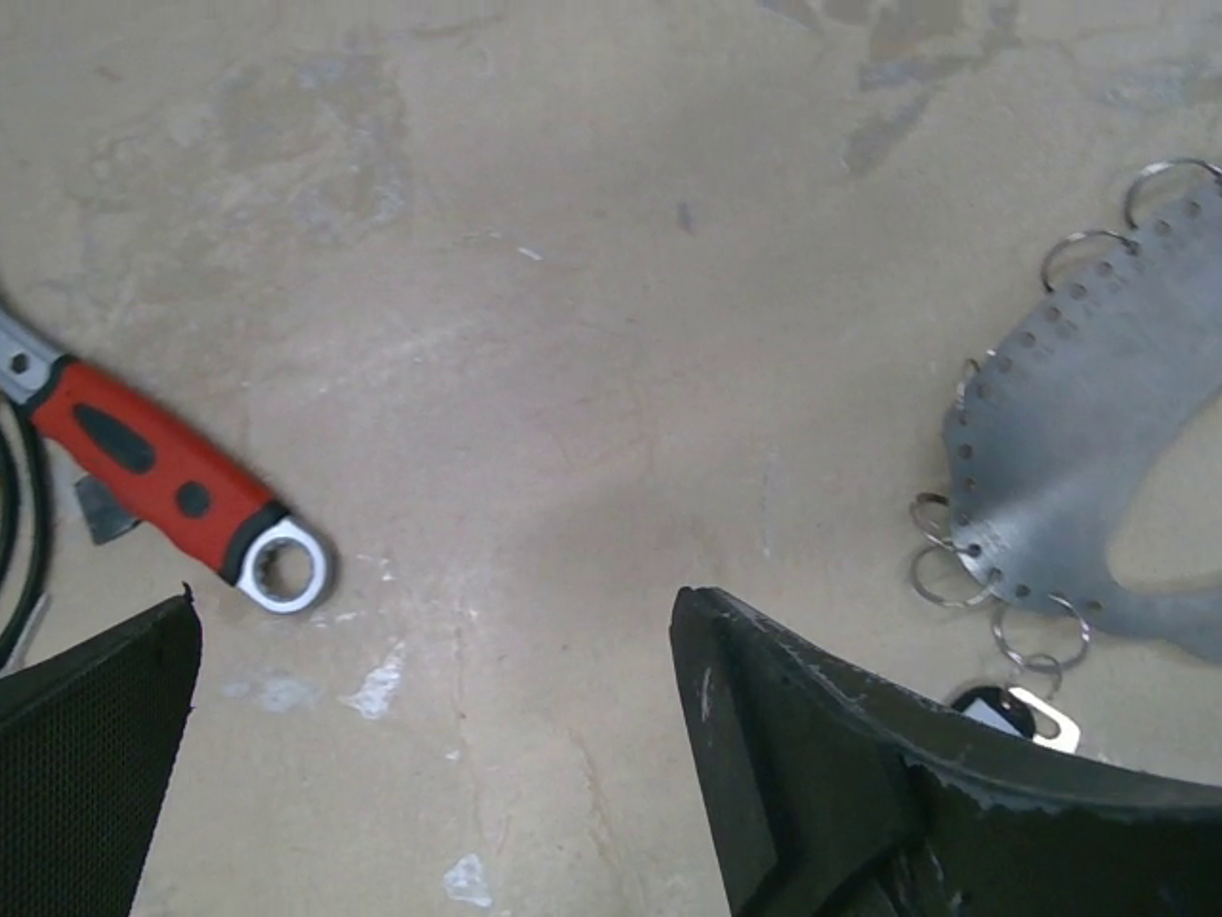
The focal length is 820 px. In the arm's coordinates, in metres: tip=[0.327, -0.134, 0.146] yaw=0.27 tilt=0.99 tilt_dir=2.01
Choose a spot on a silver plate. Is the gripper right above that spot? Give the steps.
Silver plate: pixel (1161, 323)
Going straight down, the gripper lands at: (560, 586)
Error right in the picture ~ 0.181 m
Error up in the picture ~ 0.080 m
Picture right, in the arm's axes = (cos(yaw), sin(yaw)) = (cos(0.27), sin(0.27)) = (0.964, 0.267)
Picture up, in the arm's axes = (-sin(yaw), cos(yaw)) = (-0.267, 0.964)
Move = error right * picture right + error up * picture up = 0.181 * (0.964, 0.267) + 0.080 * (-0.267, 0.964) = (0.153, 0.125) m
New position = tip + move = (0.327, -0.134) + (0.153, 0.125) = (0.480, -0.009) m
Distance to move = sqrt(0.153**2 + 0.125**2) = 0.198 m
Lined up (within 0.02 m)? 0.198 >= 0.02, so no
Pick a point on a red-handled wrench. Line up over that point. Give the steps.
Red-handled wrench: pixel (184, 488)
Going straight down, the gripper lands at: (560, 586)
Error right in the picture ~ -0.132 m
Error up in the picture ~ 0.033 m
Picture right, in the arm's axes = (cos(yaw), sin(yaw)) = (cos(0.27), sin(0.27)) = (0.964, 0.267)
Picture up, in the arm's axes = (-sin(yaw), cos(yaw)) = (-0.267, 0.964)
Move = error right * picture right + error up * picture up = -0.132 * (0.964, 0.267) + 0.033 * (-0.267, 0.964) = (-0.136, -0.003) m
New position = tip + move = (0.327, -0.134) + (-0.136, -0.003) = (0.191, -0.137) m
Distance to move = sqrt((-0.136)**2 + (-0.003)**2) = 0.136 m
Already lined up (within 0.02 m)? 0.136 >= 0.02, so no
